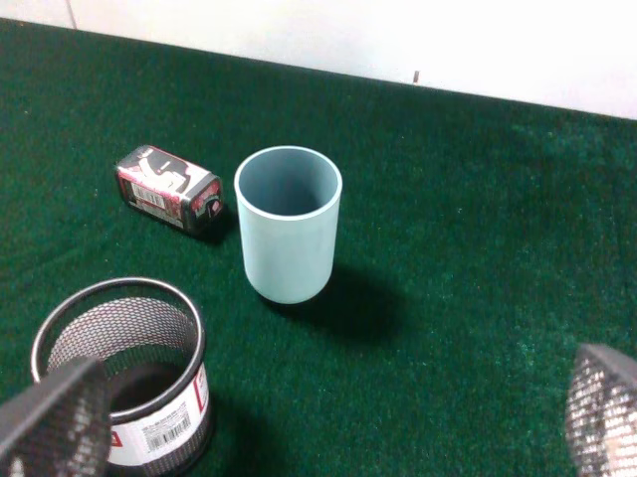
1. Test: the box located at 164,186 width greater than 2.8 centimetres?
Yes.
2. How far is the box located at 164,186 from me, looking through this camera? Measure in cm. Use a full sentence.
The distance between the lens and the box located at 164,186 is 48.1 centimetres.
